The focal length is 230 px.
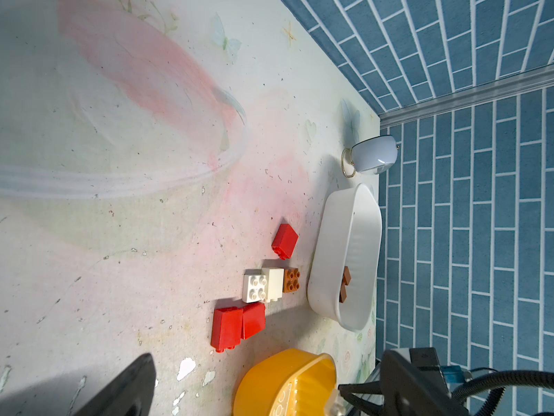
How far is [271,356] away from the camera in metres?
0.332

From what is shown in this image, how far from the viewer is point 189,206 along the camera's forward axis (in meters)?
0.241

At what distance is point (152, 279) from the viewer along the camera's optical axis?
208 mm

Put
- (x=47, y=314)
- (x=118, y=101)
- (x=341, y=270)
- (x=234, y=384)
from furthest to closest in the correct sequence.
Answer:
(x=341, y=270) → (x=234, y=384) → (x=118, y=101) → (x=47, y=314)

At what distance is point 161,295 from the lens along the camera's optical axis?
21.3cm

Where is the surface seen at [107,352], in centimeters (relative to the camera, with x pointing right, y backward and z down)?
(-14.0, -17.7, 11.0)

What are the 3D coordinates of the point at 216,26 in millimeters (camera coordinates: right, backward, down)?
(-70, -281, -193)

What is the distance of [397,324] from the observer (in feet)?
2.406

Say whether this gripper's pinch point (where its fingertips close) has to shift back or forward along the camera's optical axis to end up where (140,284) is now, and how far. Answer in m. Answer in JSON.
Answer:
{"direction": "forward", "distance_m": 0.111}

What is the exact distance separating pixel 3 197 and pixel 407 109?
34.28 inches

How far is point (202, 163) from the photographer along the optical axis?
25.5 cm

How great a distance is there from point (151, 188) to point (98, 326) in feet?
0.375

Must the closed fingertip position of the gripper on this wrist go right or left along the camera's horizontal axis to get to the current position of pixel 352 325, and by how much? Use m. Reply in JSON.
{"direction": "right", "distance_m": 0.147}

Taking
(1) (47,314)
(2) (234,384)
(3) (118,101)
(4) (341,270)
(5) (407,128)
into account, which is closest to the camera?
(1) (47,314)

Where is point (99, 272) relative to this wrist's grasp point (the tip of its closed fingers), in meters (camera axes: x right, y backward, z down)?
(-0.138, -0.088, -0.010)

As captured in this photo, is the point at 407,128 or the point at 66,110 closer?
the point at 66,110

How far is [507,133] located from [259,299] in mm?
740

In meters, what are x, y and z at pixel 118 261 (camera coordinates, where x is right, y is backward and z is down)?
(-0.134, -0.189, 0.043)

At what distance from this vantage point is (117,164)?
19.3 centimetres

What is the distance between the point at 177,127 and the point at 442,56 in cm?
58.9

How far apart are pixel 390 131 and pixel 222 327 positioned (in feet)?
2.554

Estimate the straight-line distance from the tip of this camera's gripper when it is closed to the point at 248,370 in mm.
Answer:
252

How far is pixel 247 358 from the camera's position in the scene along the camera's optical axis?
29.5 centimetres

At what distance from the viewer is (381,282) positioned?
773mm

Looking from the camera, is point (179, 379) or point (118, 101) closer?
point (118, 101)

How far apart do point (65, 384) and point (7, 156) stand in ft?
0.506

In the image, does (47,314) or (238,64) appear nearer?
(47,314)
